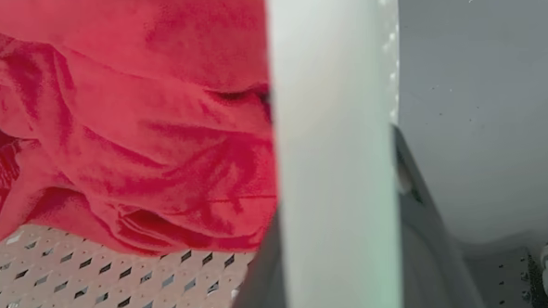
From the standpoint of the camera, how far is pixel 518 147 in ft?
1.211

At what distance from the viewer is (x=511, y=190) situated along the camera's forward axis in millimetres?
380

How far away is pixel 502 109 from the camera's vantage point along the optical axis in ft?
1.217

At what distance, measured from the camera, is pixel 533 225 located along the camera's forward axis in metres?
0.378

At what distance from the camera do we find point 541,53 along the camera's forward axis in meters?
0.341

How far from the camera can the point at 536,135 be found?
1.178 feet
